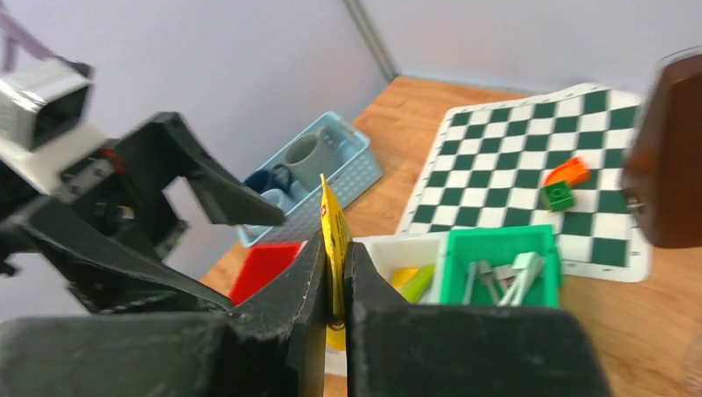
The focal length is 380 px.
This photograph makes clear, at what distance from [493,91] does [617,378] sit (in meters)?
0.53

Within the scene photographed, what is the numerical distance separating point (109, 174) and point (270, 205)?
0.365 ft

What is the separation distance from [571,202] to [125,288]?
0.48 metres

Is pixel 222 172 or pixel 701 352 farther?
pixel 701 352

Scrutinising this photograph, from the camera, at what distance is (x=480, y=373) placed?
3.1cm

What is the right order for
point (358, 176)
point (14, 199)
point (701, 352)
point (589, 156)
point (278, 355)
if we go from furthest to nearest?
point (358, 176), point (589, 156), point (701, 352), point (14, 199), point (278, 355)

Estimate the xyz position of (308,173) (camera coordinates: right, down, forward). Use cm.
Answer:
(-8.6, -5.1, 77.1)

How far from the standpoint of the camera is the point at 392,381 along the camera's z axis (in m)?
0.03

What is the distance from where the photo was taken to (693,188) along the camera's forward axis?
0.35 metres

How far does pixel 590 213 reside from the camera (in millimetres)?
480

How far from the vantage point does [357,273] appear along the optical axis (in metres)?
0.10

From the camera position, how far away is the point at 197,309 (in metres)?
0.23

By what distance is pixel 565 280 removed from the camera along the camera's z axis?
1.467 ft

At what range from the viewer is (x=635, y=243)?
1.412 feet

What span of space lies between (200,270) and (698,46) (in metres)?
0.95

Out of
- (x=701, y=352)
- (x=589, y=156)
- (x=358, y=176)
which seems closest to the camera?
(x=701, y=352)

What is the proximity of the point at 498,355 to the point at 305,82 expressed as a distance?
898 mm

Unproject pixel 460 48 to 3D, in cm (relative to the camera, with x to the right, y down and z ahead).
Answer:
(21.7, -29.6, 74.7)

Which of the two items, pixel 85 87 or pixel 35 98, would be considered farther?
pixel 85 87

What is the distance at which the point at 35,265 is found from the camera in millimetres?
692

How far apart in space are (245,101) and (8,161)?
2.006 ft

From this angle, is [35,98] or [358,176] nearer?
[35,98]

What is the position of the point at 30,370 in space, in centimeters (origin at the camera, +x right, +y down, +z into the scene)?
(-2.7, 1.4, 3.1)
